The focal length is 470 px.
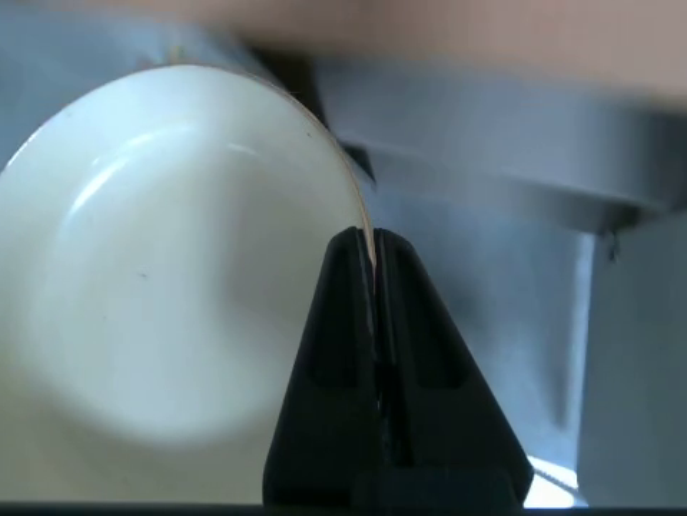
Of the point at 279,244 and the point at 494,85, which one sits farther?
the point at 494,85

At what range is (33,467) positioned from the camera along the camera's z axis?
0.141 m

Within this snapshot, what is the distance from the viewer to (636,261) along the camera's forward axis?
0.478 meters

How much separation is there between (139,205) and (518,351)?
2.661 ft

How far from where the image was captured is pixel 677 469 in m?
0.367

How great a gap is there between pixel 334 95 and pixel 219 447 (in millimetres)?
449

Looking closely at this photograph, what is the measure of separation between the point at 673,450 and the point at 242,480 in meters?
0.386

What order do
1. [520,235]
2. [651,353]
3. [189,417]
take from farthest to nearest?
[520,235]
[651,353]
[189,417]

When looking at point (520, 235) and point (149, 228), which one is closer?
point (149, 228)

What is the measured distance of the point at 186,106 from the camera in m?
0.154

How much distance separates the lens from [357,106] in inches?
20.37

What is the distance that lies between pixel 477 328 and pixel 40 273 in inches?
31.54

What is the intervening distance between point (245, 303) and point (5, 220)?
85 millimetres

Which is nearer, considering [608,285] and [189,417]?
[189,417]

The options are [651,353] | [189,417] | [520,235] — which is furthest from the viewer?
[520,235]

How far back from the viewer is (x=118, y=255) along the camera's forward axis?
163 millimetres

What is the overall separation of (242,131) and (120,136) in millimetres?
44

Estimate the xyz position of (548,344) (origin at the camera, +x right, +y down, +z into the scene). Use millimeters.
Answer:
(365, 154, 838)

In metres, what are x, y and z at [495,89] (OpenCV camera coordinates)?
(0.158, -0.174, 0.488)

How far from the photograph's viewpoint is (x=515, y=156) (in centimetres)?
48.2

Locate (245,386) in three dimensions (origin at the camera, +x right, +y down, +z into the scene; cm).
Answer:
(-3.1, 4.1, 15.0)

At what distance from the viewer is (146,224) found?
16.3cm

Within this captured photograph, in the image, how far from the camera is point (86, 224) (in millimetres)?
164
